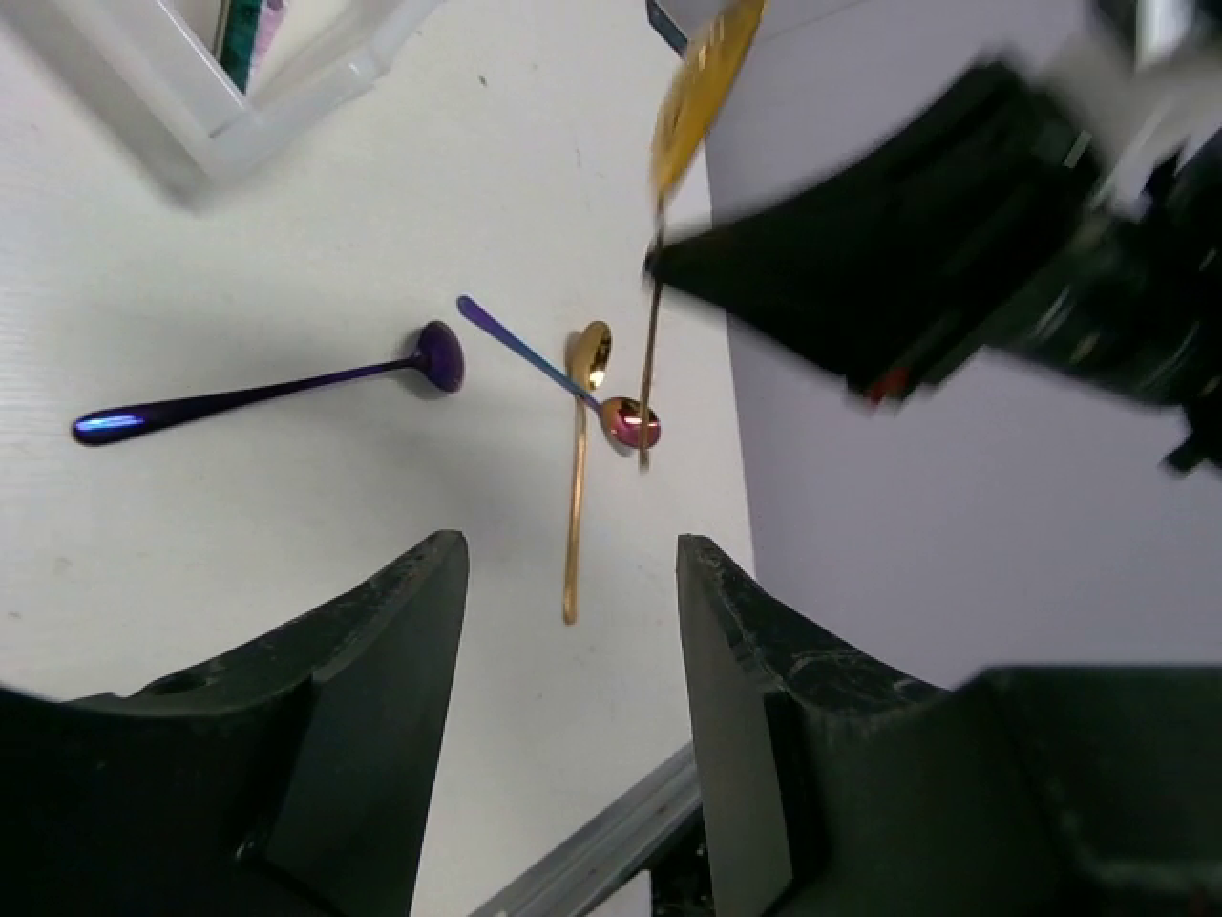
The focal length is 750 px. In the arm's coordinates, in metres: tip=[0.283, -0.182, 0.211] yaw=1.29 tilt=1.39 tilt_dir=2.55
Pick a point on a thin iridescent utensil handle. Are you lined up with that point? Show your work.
Thin iridescent utensil handle: at (468, 306)
Spot straight below the gripper: (72, 611)
Offset right in the image: about 0.167 m
Offset up in the image: about 0.195 m
Image right, in the arm's axes = (cos(yaw), sin(yaw)) = (cos(1.29), sin(1.29)) = (0.277, 0.961)
Image up, in the arm's axes = (-sin(yaw), cos(yaw)) = (-0.961, 0.277)
Move = offset right * image right + offset up * image up = 0.167 * (0.277, 0.961) + 0.195 * (-0.961, 0.277) = (-0.141, 0.215) m
Target = tip + move = (0.283, -0.182) + (-0.141, 0.215) = (0.142, 0.033) m
Distance to move = sqrt((-0.141)^2 + 0.215^2) = 0.257 m
Lined up (within 0.02 m)? 0.257 >= 0.02, so no
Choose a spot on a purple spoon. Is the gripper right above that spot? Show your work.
Purple spoon: at (434, 358)
Spot straight below the gripper: (72, 611)
Offset right in the image: about 0.132 m
Offset up in the image: about 0.144 m
Image right, in the arm's axes = (cos(yaw), sin(yaw)) = (cos(1.29), sin(1.29)) = (0.277, 0.961)
Image up, in the arm's axes = (-sin(yaw), cos(yaw)) = (-0.961, 0.277)
Move = offset right * image right + offset up * image up = 0.132 * (0.277, 0.961) + 0.144 * (-0.961, 0.277) = (-0.102, 0.167) m
Target = tip + move = (0.283, -0.182) + (-0.102, 0.167) = (0.181, -0.015) m
Distance to move = sqrt((-0.102)^2 + 0.167^2) = 0.196 m
Lined up (within 0.02 m)? 0.196 >= 0.02, so no
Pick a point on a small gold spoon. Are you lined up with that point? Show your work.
Small gold spoon: at (592, 348)
Spot straight below the gripper: (72, 611)
Offset right in the image: about 0.275 m
Offset up in the image: about 0.212 m
Image right, in the arm's axes = (cos(yaw), sin(yaw)) = (cos(1.29), sin(1.29)) = (0.277, 0.961)
Image up, in the arm's axes = (-sin(yaw), cos(yaw)) = (-0.961, 0.277)
Move = offset right * image right + offset up * image up = 0.275 * (0.277, 0.961) + 0.212 * (-0.961, 0.277) = (-0.128, 0.323) m
Target = tip + move = (0.283, -0.182) + (-0.128, 0.323) = (0.155, 0.141) m
Distance to move = sqrt((-0.128)^2 + 0.323^2) = 0.347 m
Lined up (within 0.02 m)? 0.347 >= 0.02, so no
